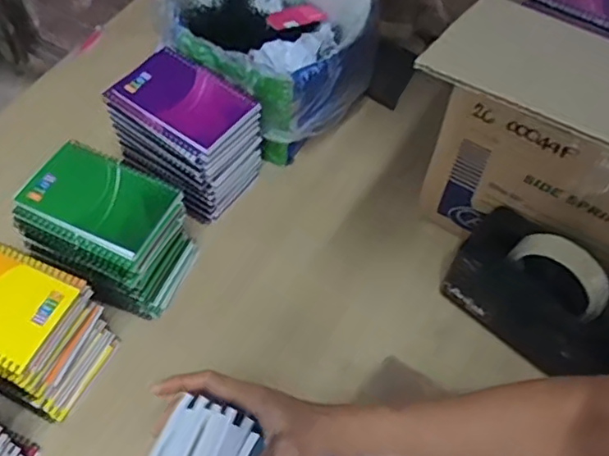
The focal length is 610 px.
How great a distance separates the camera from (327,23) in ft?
2.72

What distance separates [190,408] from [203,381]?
0.03 m

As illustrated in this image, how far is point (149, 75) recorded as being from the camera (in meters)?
0.63

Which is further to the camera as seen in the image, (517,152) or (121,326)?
(121,326)

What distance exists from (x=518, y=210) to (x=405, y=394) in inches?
8.50

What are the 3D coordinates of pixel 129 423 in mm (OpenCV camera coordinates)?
(-197, 220, 682)

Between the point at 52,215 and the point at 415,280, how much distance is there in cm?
39.8

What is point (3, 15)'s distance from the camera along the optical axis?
213.1 centimetres

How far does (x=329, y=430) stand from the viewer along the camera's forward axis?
46.5 centimetres

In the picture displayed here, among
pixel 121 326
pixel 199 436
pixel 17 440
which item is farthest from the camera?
pixel 121 326

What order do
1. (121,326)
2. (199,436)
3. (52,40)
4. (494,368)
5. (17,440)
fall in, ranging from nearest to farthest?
(199,436), (17,440), (494,368), (121,326), (52,40)

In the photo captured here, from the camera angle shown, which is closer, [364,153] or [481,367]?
[481,367]

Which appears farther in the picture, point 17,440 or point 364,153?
point 364,153

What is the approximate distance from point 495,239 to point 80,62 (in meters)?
0.57

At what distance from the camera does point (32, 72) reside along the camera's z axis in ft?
7.48

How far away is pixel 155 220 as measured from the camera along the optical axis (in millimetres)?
554

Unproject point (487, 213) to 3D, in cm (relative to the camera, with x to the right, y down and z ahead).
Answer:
(19.3, -1.5, 63.9)

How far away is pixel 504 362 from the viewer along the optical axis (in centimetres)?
61.1

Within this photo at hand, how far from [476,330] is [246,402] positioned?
0.917 ft

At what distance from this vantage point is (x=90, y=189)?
560 mm

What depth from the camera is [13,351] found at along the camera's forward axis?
47.9 centimetres

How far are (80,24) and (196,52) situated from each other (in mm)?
1616

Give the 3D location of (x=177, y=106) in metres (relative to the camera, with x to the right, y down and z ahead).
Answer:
(-0.127, -0.122, 0.608)
